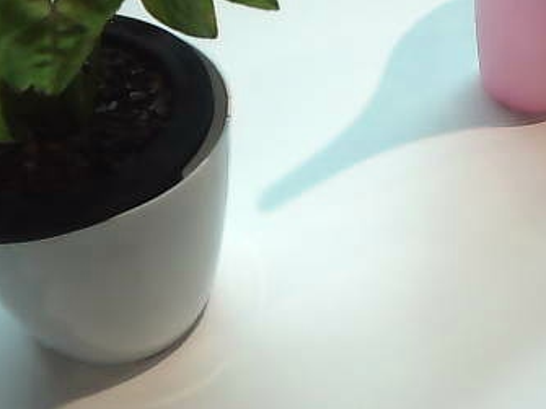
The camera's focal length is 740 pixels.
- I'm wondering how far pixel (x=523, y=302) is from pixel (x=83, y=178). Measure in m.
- 0.239 meters
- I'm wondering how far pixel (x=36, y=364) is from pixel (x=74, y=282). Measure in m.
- 0.103 meters
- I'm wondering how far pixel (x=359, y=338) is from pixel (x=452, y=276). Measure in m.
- 0.067 meters
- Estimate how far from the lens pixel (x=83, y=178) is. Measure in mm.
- 282 millimeters
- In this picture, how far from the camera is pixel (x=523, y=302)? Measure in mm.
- 390 millimeters
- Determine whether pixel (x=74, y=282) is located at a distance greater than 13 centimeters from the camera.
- yes
